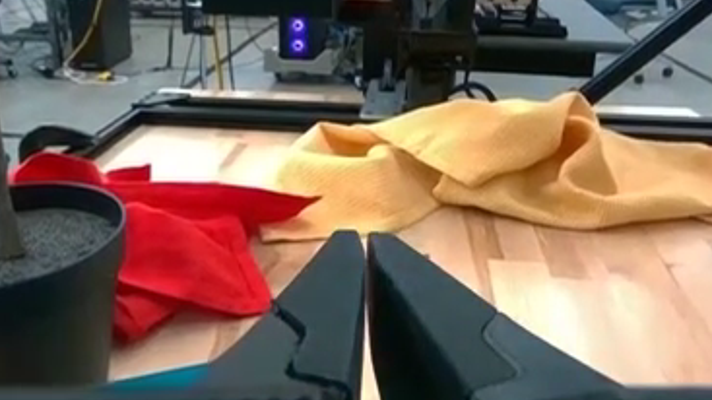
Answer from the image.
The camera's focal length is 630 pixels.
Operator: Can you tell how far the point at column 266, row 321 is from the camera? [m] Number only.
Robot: 0.072
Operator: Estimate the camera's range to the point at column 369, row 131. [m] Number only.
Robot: 0.581
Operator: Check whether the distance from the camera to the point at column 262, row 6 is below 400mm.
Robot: nope
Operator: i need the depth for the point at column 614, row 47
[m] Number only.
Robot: 0.849
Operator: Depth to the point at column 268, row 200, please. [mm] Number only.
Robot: 486
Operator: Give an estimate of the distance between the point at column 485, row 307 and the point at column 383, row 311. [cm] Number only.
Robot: 1.6
